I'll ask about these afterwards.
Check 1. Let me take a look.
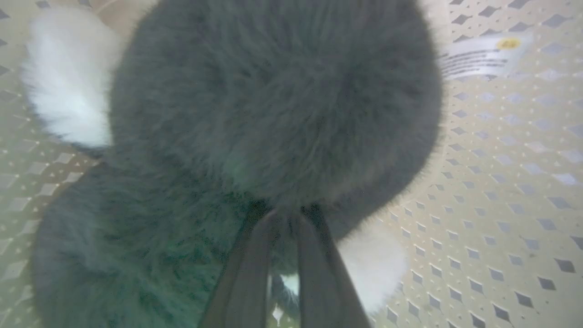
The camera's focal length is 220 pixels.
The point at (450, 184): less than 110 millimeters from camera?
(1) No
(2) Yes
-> (1)
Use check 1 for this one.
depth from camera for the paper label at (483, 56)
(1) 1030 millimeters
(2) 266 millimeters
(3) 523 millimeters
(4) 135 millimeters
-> (4)
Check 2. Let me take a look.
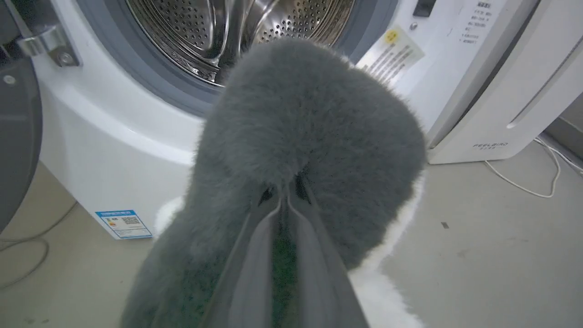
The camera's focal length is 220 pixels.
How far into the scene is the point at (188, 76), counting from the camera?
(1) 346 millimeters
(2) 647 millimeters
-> (1)
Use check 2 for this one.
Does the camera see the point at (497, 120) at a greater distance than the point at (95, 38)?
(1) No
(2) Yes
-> (2)
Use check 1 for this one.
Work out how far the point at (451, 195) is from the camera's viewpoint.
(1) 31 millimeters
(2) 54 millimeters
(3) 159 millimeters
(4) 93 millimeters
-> (3)
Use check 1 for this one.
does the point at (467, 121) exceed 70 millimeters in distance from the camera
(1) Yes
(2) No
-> (1)
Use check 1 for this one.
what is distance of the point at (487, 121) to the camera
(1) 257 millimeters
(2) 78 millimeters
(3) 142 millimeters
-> (3)
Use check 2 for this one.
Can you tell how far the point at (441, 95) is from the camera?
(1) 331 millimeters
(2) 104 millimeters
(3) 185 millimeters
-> (1)
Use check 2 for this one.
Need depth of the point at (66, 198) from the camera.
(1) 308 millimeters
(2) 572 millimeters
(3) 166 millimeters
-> (2)
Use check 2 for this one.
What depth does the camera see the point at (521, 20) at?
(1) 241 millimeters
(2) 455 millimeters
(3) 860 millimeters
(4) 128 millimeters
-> (2)
